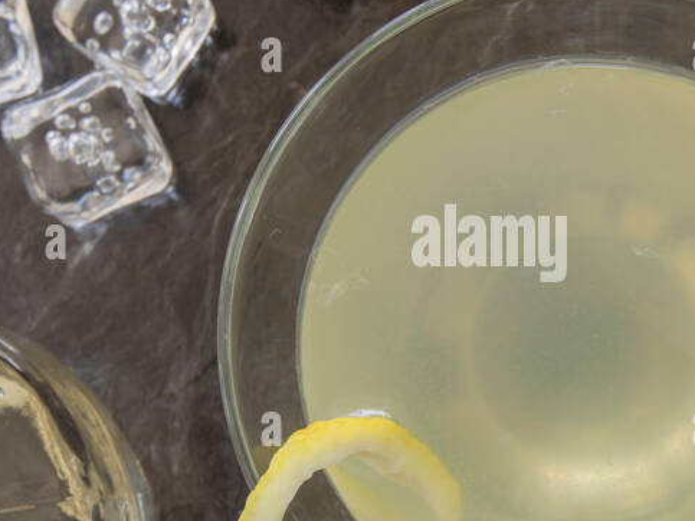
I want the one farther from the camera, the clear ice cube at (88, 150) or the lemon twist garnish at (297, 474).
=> The clear ice cube
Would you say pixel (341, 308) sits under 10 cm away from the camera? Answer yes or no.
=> No
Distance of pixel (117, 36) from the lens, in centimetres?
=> Approx. 33.8 cm
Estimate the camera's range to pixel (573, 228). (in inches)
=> Approx. 11.8 in
